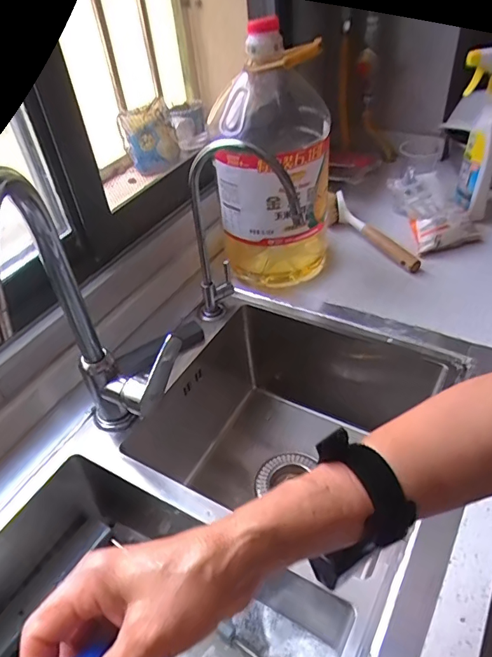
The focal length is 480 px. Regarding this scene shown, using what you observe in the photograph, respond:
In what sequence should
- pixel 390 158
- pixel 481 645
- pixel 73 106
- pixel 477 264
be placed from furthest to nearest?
1. pixel 390 158
2. pixel 477 264
3. pixel 73 106
4. pixel 481 645

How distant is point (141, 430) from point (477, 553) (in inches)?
30.00

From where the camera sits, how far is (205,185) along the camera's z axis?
0.78 m

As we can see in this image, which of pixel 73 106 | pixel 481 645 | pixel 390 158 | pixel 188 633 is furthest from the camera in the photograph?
pixel 390 158

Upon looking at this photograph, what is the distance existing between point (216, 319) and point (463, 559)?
0.45 m

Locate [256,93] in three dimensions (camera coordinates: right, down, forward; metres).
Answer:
(0.014, -0.320, 0.658)

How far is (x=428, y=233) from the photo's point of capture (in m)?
0.84

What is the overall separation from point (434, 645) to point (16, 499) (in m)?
0.44

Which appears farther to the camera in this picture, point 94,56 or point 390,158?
point 390,158

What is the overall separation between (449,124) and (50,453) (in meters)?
0.97

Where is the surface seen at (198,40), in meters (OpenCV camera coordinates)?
(-0.107, -0.650, 1.094)

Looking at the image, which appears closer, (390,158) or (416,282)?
(416,282)

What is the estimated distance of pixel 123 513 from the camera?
628 mm

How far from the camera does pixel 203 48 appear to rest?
1110 millimetres

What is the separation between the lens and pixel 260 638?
54.4 cm

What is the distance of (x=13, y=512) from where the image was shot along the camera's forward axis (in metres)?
0.53

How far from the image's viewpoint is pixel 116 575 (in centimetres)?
24.9

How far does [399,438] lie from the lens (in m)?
0.30

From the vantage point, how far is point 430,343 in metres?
0.68

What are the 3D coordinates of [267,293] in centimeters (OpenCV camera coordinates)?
(3.7, -5.9, 82.1)

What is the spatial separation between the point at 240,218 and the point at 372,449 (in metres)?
0.50

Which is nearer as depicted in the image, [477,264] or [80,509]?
[80,509]

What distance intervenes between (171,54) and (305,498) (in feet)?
3.56
